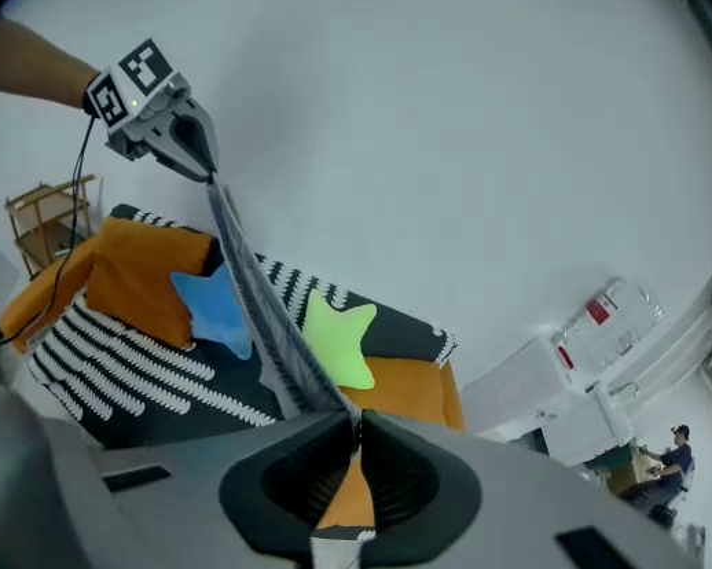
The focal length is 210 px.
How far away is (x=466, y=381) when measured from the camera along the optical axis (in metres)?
1.052

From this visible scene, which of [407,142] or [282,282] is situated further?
[282,282]

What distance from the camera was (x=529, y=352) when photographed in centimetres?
82.7

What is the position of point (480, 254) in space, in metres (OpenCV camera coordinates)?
(0.441, -0.112, 0.684)

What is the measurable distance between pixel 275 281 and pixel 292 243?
0.471 feet

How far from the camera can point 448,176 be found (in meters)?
0.569

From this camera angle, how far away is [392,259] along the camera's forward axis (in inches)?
28.54

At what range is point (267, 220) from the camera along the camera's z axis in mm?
679

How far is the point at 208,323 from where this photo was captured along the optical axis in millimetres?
603

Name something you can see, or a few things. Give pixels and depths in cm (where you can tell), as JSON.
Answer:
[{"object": "white cabinet", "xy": [532, 382], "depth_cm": 73.9}, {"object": "red label", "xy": [597, 315]}]

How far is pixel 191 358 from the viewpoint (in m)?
0.573

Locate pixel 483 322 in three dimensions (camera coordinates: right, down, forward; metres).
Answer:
(0.564, 0.157, 0.833)

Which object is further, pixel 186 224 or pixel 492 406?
pixel 492 406

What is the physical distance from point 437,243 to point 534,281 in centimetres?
46.0

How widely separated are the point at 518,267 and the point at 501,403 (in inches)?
26.96

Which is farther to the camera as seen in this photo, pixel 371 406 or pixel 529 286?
pixel 529 286

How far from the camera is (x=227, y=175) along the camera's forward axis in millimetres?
600

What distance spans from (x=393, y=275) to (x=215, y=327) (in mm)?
652
